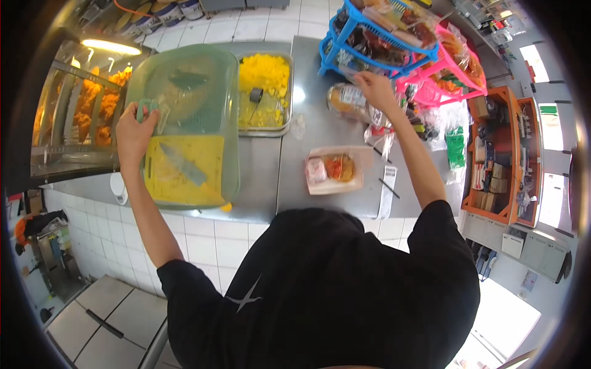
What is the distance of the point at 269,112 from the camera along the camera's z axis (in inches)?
23.27

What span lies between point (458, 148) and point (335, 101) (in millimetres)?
713

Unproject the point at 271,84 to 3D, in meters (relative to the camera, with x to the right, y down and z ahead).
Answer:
(-0.079, -0.347, 0.556)

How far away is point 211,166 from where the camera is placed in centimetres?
60.5

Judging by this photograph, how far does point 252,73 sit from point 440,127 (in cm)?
83.0

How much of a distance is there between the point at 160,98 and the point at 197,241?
1319 millimetres

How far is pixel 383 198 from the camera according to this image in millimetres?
683

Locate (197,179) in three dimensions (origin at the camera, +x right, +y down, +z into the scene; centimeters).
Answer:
(-34.4, -3.3, 60.2)

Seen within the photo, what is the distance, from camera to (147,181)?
586 mm

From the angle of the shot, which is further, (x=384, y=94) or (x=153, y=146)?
(x=153, y=146)

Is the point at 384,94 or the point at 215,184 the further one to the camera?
the point at 215,184

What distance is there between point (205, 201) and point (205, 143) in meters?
0.204

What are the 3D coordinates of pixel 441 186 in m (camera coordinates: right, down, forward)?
(0.345, -0.007, 0.345)

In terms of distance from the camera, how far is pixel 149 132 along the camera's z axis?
24.7cm

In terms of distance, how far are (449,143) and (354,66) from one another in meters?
0.596

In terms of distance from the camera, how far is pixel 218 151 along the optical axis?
0.606 m

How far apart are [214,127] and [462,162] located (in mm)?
1157

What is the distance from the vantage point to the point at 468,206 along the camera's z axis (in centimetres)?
167.1

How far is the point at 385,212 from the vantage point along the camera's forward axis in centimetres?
68.5

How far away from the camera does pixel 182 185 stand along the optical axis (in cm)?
59.7
